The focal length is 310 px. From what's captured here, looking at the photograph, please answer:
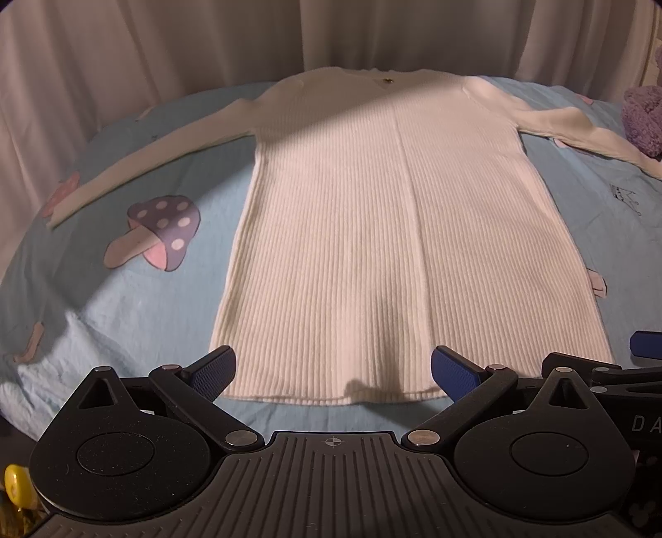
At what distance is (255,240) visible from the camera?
0.265 meters

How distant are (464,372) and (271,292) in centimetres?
16.4

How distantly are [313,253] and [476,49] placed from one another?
638mm

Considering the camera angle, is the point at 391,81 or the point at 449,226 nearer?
the point at 449,226

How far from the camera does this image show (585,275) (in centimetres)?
21.6

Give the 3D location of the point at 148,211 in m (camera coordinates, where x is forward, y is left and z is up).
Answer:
(0.326, 0.228, 0.074)

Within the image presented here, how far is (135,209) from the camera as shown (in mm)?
332

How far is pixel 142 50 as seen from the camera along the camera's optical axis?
0.436m

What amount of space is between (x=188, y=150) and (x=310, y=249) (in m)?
0.274

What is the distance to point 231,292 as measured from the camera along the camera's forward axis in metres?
0.232

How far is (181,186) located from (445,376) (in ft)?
1.189

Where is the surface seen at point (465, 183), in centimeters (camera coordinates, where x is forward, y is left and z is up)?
(29.1, -13.8, 9.2)

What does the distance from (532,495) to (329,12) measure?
678 millimetres

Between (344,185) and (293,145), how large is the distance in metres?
0.103

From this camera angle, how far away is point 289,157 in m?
0.334

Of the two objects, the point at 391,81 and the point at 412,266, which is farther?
the point at 391,81

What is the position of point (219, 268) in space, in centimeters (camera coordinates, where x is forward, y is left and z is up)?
(26.2, 10.2, 0.3)

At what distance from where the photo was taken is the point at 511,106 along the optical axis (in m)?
0.389

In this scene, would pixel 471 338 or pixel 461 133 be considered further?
pixel 461 133

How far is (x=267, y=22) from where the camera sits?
1.480 feet

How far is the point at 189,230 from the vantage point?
0.297 meters

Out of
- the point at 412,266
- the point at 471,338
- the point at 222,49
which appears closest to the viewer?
the point at 471,338

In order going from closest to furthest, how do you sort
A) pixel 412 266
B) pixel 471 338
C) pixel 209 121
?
pixel 471 338 < pixel 412 266 < pixel 209 121
